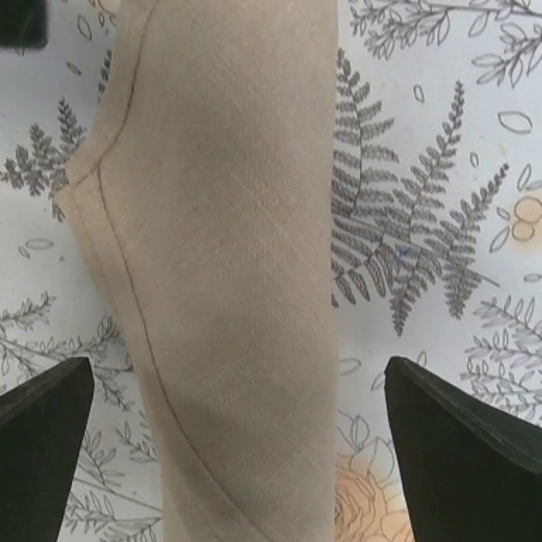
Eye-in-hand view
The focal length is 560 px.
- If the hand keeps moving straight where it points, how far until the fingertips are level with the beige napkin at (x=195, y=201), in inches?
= 1.0
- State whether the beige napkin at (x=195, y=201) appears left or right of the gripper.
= left
